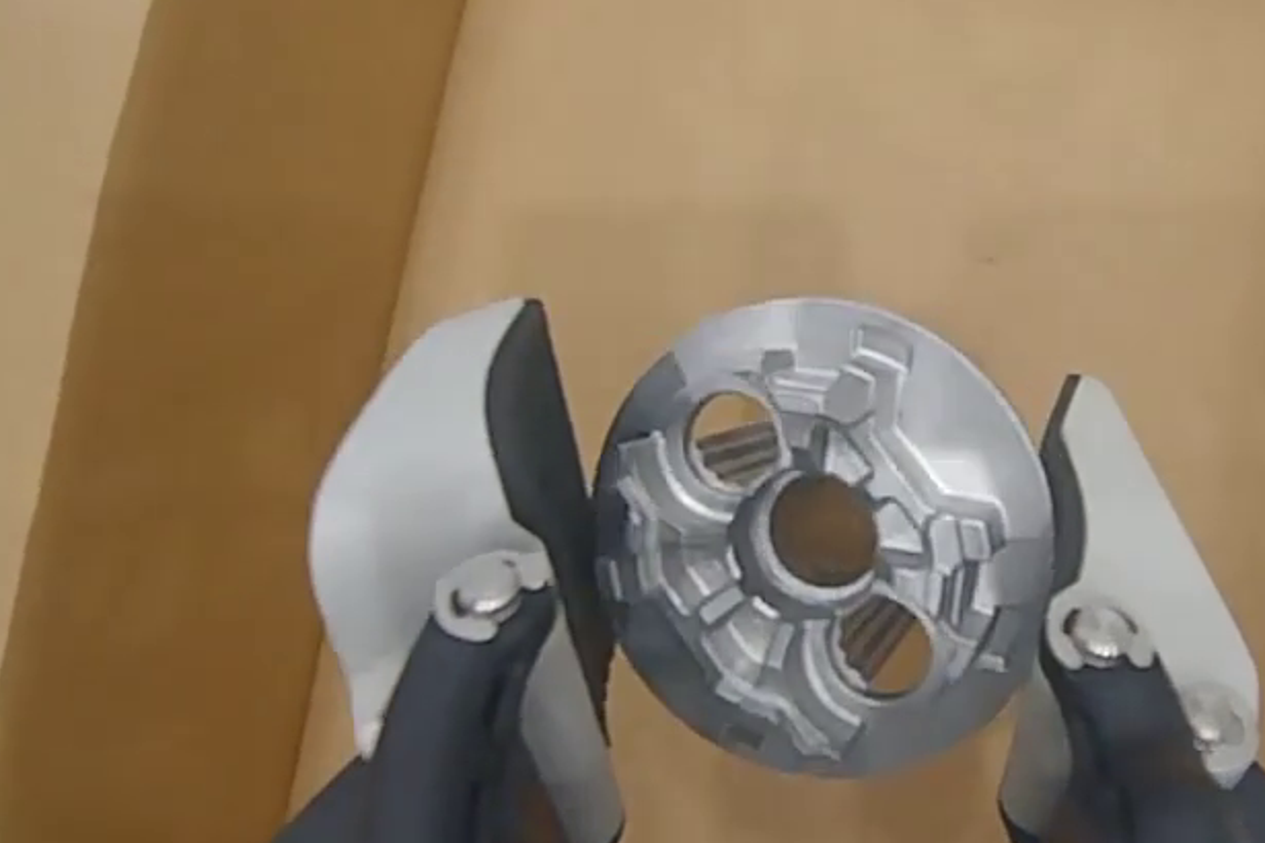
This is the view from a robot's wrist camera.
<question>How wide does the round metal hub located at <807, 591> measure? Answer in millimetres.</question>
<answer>Around 54 millimetres, I'd say.</answer>
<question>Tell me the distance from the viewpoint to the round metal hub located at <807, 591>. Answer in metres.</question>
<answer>The camera is 0.118 metres from the round metal hub located at <807, 591>.</answer>
